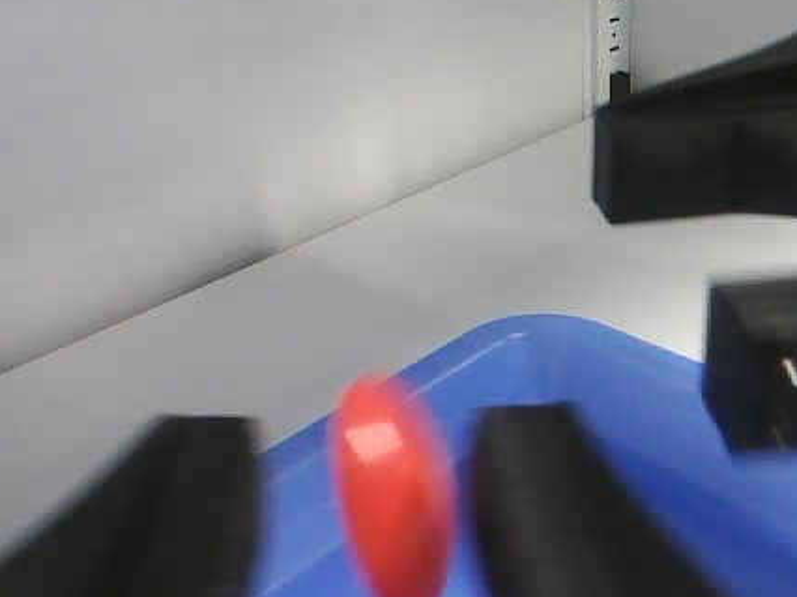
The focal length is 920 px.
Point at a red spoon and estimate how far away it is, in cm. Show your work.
Location: (390, 450)
Endpoints: (356, 556), (453, 538)
Size in the image = √((453 - 356)² + (556 - 538)²) = 99 px
True size ≈ 1.2 cm
Depth = focal length · true size / size in the image = 920 · 1.2 / 99 = 11.2 cm
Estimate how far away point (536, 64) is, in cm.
60.3
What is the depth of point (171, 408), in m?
0.39
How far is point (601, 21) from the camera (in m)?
0.62
